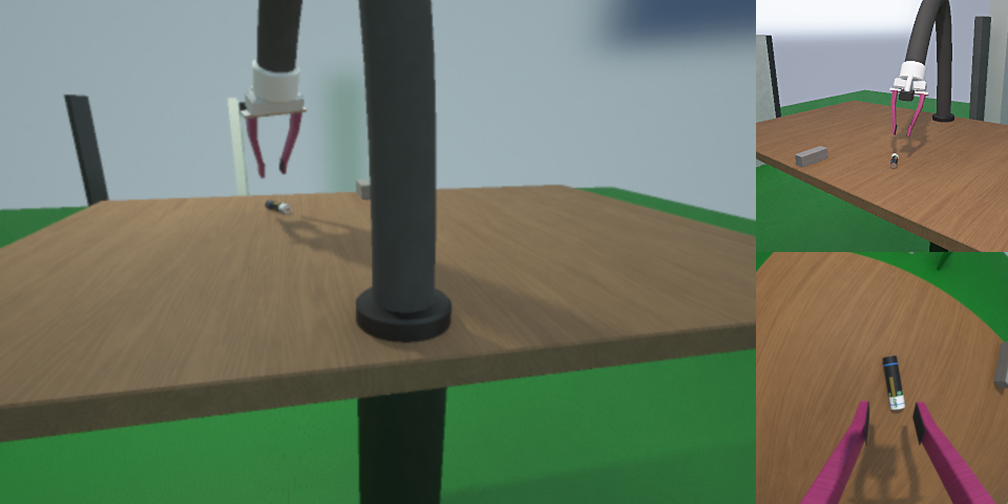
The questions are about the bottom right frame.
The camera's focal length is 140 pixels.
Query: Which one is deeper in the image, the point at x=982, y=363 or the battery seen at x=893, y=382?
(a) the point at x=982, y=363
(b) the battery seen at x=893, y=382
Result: a
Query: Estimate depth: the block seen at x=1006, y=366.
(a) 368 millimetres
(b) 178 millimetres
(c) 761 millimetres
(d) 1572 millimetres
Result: b
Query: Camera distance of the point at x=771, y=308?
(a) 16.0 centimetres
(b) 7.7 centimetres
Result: a
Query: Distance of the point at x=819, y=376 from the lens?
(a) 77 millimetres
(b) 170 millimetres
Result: b
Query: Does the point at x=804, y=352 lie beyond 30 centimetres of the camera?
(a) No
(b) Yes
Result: a
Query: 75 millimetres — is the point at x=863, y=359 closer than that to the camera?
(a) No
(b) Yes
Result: a
